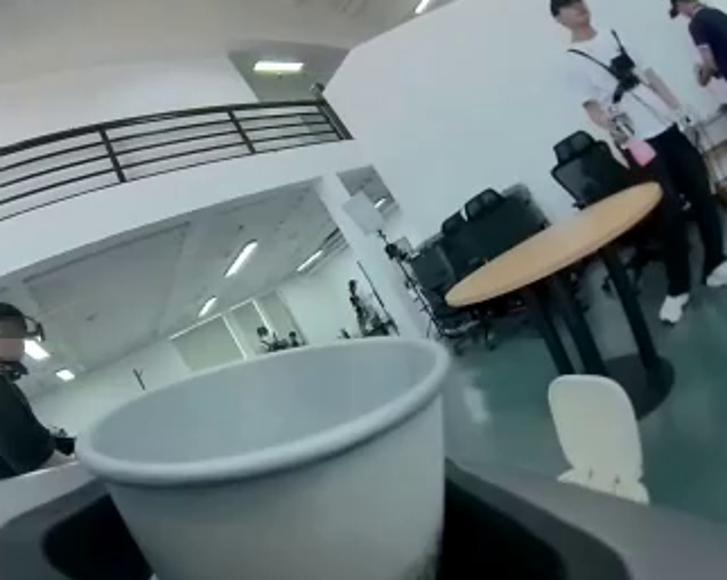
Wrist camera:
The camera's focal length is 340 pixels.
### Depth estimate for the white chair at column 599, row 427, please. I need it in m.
Approximately 0.56 m.

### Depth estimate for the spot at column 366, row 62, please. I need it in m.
Approximately 3.69 m.

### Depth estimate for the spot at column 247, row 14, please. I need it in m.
Approximately 4.03 m.

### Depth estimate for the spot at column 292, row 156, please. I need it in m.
Approximately 3.52 m.

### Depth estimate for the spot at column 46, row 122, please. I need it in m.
Approximately 2.17 m.

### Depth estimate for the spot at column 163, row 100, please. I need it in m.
Approximately 3.07 m.

